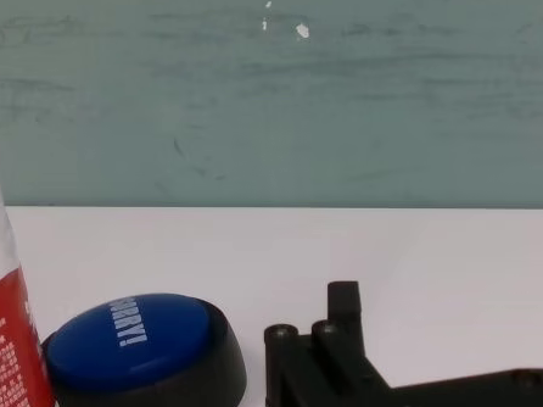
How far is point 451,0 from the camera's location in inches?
17.42

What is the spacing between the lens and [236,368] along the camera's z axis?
0.316 metres

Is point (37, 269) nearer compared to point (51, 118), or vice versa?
point (37, 269)

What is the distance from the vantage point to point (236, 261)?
451 millimetres

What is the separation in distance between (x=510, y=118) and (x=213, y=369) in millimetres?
264

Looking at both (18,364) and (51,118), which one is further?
(51,118)

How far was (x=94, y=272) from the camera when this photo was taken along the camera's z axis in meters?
0.464

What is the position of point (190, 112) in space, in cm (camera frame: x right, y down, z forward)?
(-5.8, -6.5, 53.0)

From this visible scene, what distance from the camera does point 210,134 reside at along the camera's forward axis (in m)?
0.531

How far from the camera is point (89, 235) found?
0.526m

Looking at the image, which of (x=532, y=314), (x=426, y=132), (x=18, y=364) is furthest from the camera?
(x=426, y=132)

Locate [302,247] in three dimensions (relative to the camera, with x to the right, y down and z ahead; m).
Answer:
(0.019, 0.028, 0.458)

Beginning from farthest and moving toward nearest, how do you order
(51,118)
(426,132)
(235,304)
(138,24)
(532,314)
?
1. (51,118)
2. (138,24)
3. (426,132)
4. (235,304)
5. (532,314)

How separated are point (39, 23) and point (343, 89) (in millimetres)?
228

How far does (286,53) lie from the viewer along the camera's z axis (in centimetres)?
48.9

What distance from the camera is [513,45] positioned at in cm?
44.0

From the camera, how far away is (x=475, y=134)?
0.467 metres

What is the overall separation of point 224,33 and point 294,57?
0.167 ft

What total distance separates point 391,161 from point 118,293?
0.643ft

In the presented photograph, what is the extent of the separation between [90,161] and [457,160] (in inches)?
10.88

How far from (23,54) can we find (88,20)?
0.206 feet

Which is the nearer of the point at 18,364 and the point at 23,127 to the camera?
the point at 18,364

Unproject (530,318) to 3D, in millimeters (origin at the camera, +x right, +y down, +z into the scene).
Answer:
(123, 55, 346)
